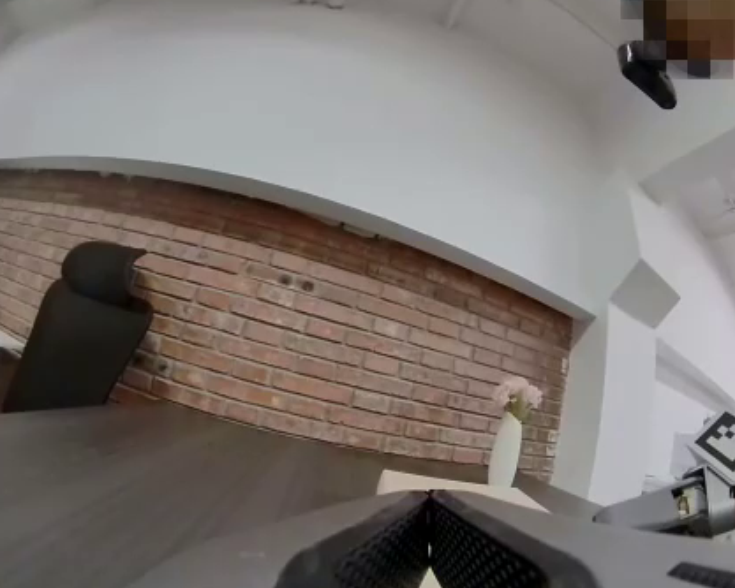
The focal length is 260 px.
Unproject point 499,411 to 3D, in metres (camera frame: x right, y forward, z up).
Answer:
(0.463, 0.795, -0.410)

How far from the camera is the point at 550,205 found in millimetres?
970

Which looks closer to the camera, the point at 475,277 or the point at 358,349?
the point at 358,349

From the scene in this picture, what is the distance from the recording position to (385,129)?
0.930m

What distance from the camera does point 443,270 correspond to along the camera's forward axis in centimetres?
93.8

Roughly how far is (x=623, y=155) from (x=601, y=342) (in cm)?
111.6

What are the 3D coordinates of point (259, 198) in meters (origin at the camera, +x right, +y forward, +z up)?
(-0.350, 0.872, 0.315)

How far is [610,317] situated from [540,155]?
824 mm

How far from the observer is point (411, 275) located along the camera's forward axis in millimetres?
913

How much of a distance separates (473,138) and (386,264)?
0.662m

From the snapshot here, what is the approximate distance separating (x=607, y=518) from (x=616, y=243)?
1.174 meters

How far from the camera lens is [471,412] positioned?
2.566 feet

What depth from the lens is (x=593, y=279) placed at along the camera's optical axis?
2.918 ft

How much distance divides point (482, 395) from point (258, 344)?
2.448 feet

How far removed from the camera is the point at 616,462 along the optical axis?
1.893 feet

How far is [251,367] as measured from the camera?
0.751m

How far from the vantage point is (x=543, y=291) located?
842mm

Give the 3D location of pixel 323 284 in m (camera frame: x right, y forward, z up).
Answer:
(-0.138, 0.861, 0.032)

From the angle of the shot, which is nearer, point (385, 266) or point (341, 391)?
point (341, 391)

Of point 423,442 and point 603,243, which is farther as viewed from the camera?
point 603,243

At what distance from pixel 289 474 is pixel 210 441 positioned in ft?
0.663
